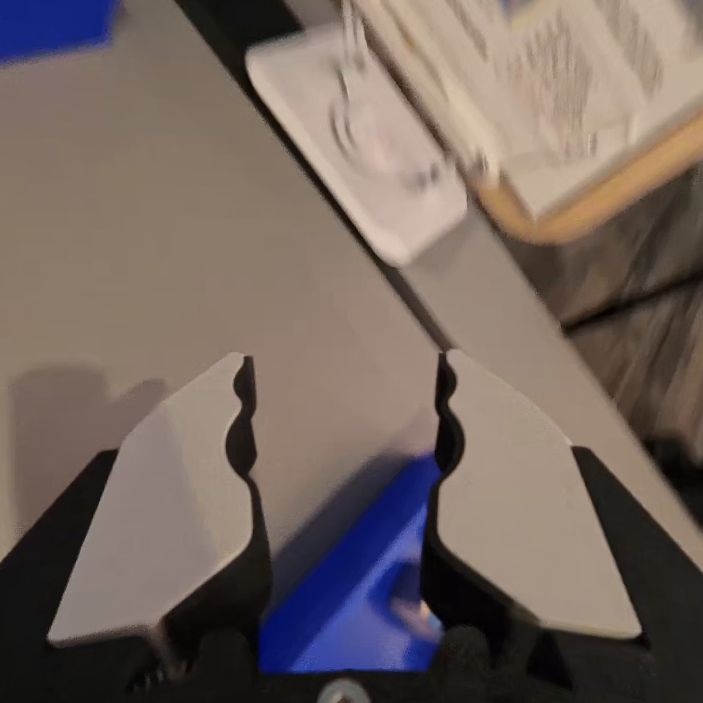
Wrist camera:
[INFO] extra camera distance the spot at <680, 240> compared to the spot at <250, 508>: 261.0 centimetres.
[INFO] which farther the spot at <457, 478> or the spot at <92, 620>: The spot at <457, 478>.
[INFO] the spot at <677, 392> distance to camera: 214.5 centimetres.
